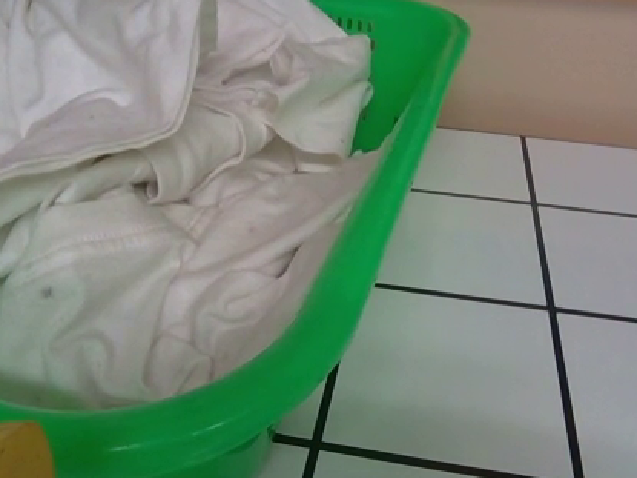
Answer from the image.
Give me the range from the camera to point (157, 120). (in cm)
The camera is 25.8cm from point (157, 120).
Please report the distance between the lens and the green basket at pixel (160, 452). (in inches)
Approximately 4.9in.
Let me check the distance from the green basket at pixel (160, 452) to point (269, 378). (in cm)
Around 2.8cm.
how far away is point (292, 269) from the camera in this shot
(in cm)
Around 23.5cm.
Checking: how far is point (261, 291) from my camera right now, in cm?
Looks like 22.8cm.
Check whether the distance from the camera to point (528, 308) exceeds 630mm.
No
